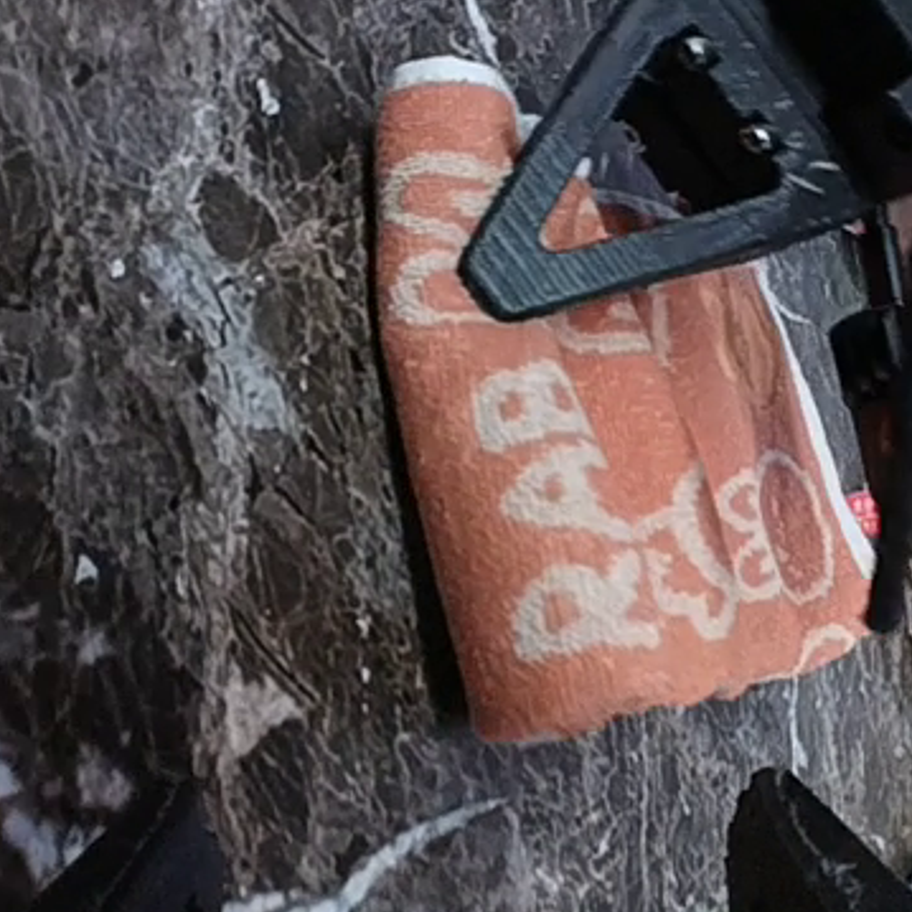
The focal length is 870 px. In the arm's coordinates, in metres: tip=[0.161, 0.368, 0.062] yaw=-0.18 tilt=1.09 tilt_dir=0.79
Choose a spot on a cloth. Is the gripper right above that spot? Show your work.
Cloth: at (643, 539)
Where the gripper would land: (246, 783)
Gap right in the picture ≈ 0.060 m
Gap up in the picture ≈ 0.043 m
Picture right, in the arm's axes = (cos(yaw), sin(yaw)) = (cos(-0.18), sin(-0.18)) = (0.984, -0.179)
Picture up, in the arm's axes = (-sin(yaw), cos(yaw)) = (0.179, 0.984)
Move = gap right × picture right + gap up × picture up = 0.060 × (0.984, -0.179) + 0.043 × (0.179, 0.984) = (0.067, 0.032) m
New position = tip + move = (0.161, 0.368) + (0.067, 0.032) = (0.228, 0.400) m
Length of the move = √(0.067² + 0.032²) = 0.074 m
Lined up (within 0.02 m)? 0.074 ≥ 0.02, so no
